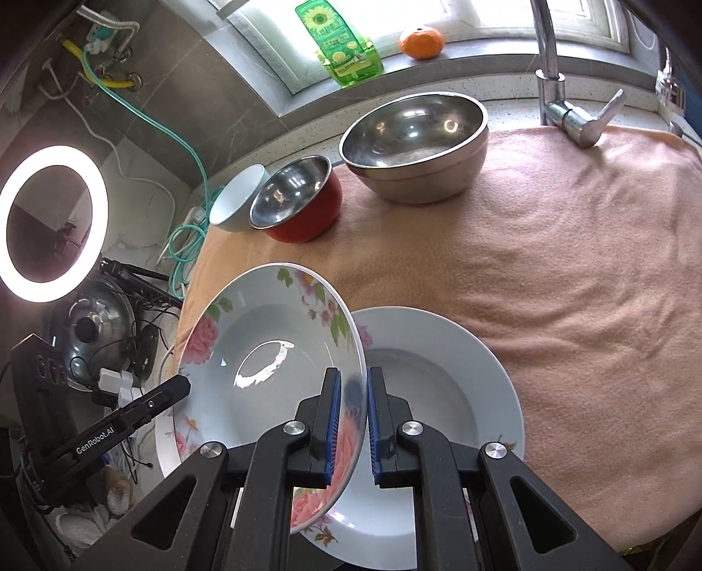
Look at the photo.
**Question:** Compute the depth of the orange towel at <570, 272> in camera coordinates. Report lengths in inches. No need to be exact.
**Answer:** About 6 inches

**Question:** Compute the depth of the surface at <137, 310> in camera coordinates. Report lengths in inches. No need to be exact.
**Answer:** About 22 inches

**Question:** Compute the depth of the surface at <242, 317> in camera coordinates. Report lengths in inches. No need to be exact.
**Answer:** About 7 inches

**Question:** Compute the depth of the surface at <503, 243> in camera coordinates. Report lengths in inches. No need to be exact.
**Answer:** About 8 inches

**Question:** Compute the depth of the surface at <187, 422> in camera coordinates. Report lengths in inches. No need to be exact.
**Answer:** About 7 inches

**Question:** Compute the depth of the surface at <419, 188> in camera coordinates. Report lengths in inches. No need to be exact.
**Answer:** About 8 inches

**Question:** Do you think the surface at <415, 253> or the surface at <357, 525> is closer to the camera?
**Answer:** The surface at <357, 525>

